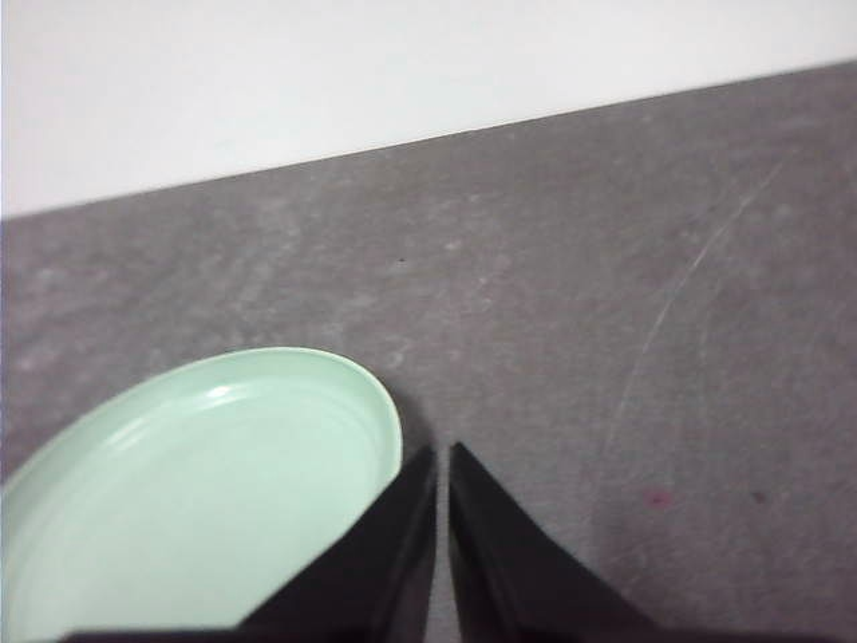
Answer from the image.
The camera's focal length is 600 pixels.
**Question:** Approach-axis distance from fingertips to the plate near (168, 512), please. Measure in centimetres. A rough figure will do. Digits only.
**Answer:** 14

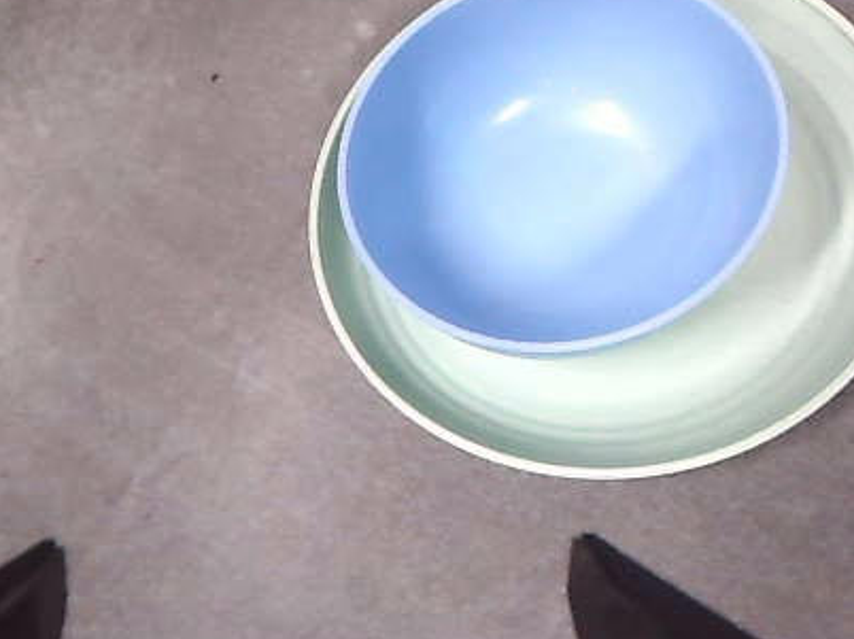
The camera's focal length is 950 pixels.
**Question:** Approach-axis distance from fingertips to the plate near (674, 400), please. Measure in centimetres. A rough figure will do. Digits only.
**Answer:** 18

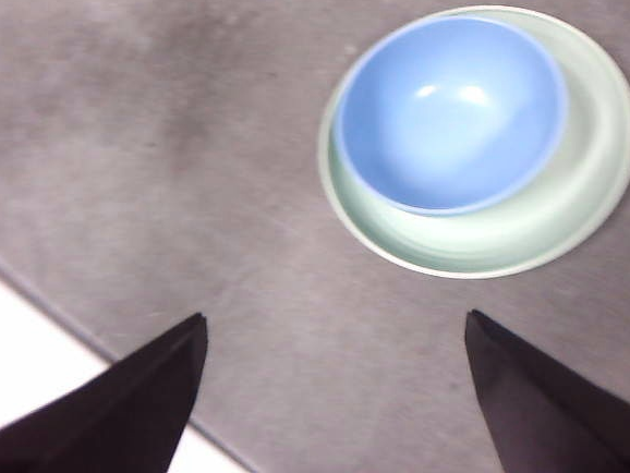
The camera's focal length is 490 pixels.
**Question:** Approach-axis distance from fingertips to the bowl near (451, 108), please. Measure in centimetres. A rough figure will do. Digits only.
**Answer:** 27

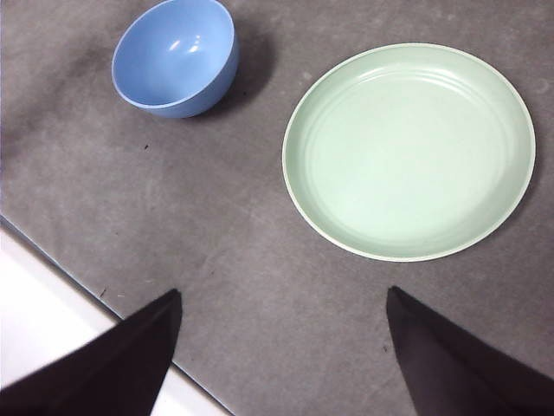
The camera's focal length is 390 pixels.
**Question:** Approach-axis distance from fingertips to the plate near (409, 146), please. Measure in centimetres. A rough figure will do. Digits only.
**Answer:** 24

